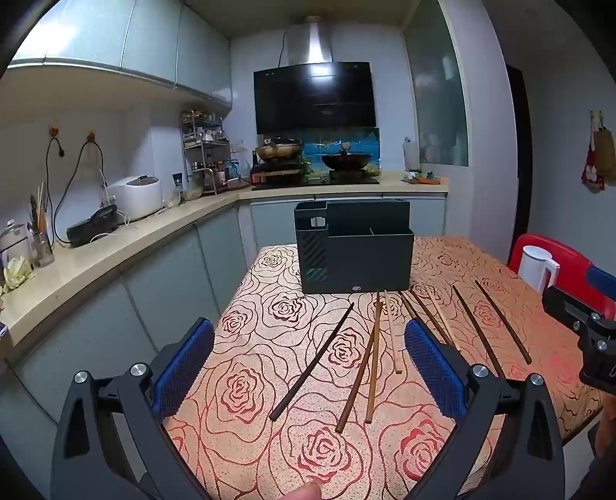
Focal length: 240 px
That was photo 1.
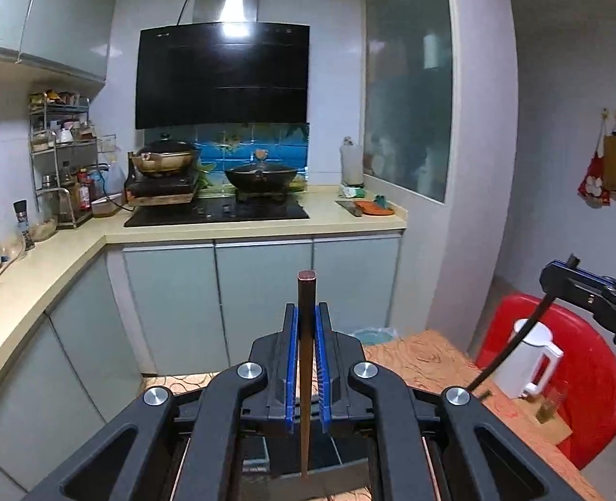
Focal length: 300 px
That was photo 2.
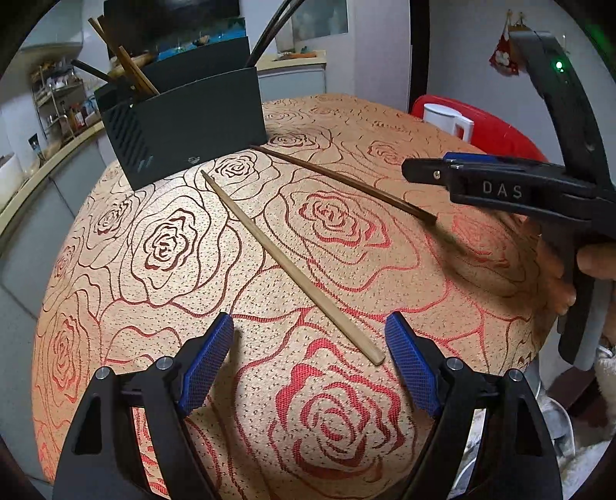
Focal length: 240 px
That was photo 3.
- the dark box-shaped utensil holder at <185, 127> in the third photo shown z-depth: 9.3 in
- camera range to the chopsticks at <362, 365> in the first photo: 10.7 in
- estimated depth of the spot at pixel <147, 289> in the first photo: 23.6 in
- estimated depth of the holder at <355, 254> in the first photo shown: 16.1 in
